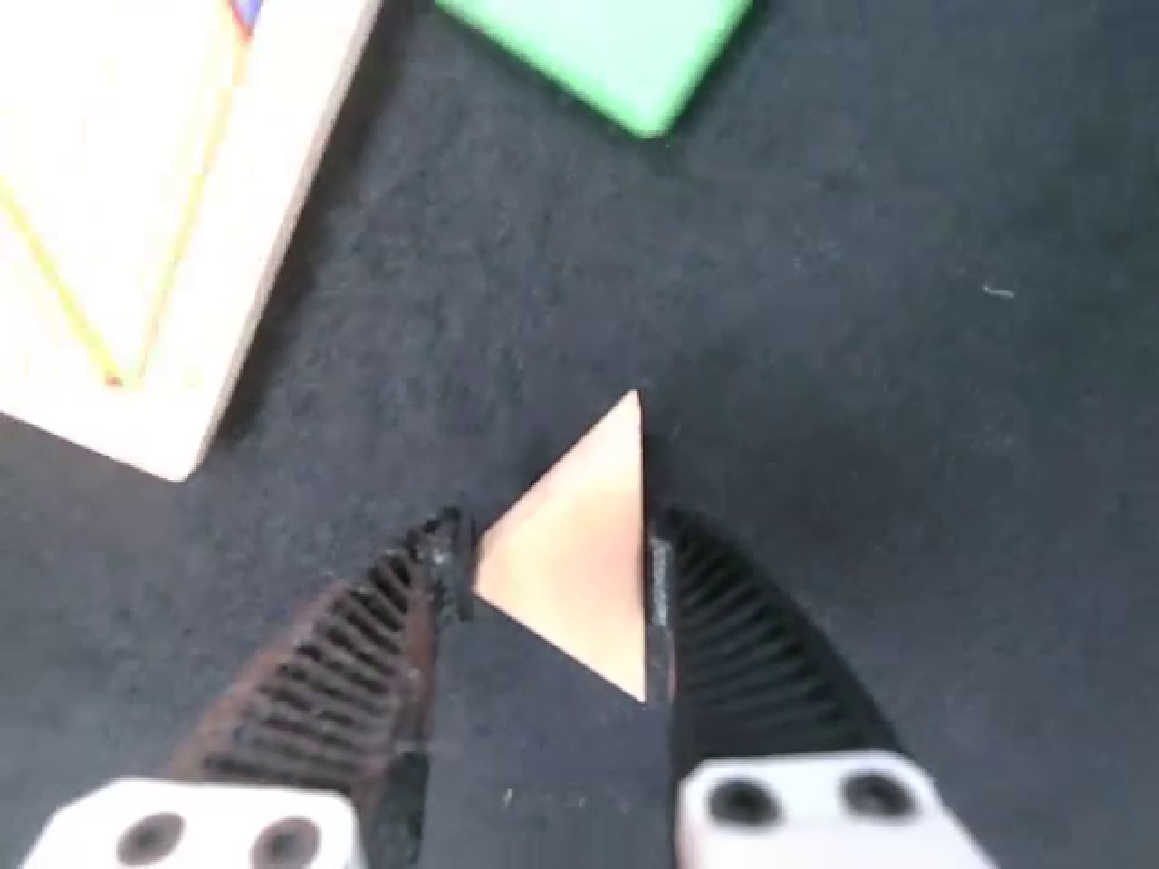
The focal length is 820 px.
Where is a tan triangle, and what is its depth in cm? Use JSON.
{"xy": [562, 565], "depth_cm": 12.6}
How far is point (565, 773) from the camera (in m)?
0.157
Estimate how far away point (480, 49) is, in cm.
10.7
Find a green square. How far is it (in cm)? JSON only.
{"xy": [634, 58], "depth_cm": 10.0}
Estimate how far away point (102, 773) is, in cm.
15.6
